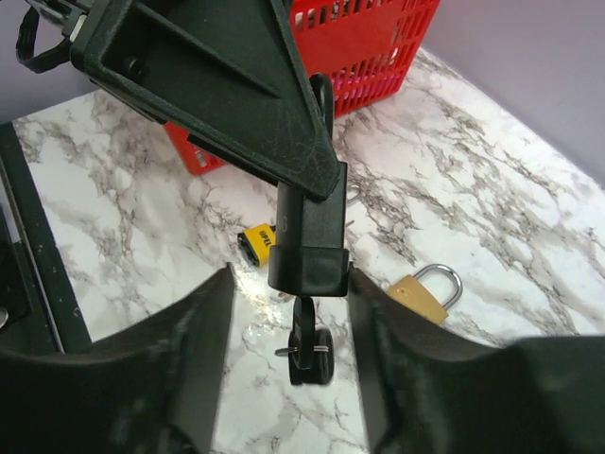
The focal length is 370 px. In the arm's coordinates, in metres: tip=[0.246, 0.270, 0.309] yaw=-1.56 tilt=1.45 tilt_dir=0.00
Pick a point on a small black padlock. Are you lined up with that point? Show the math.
Small black padlock: pixel (308, 359)
Going straight down, the gripper lands at: (289, 278)
Offset right in the picture ≈ 0.008 m
Offset up in the picture ≈ -0.028 m
Picture right, in the arm's axes = (cos(yaw), sin(yaw)) = (cos(-1.56), sin(-1.56)) = (0.011, -1.000)
Picture up, in the arm's axes = (-sin(yaw), cos(yaw)) = (1.000, 0.011)
Move = offset right × picture right + offset up × picture up = 0.008 × (0.011, -1.000) + (-0.028) × (1.000, 0.011) = (-0.028, -0.008) m
Goal = tip + move = (0.246, 0.270) + (-0.028, -0.008) = (0.218, 0.262) m
Length of the move = √((-0.028)² + (-0.008)²) = 0.029 m
Lined up (within 0.02 m)? 0.029 ≥ 0.02, so no
